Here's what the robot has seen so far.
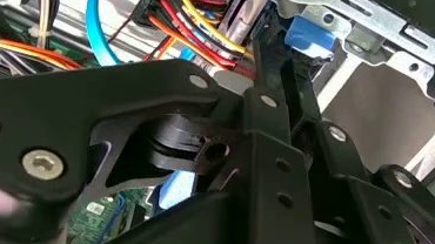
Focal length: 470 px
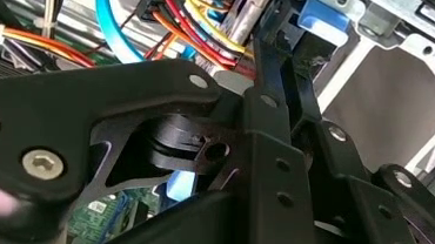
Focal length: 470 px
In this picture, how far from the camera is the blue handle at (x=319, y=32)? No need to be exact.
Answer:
15 cm
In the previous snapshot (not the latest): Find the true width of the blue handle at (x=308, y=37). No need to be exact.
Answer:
1 cm
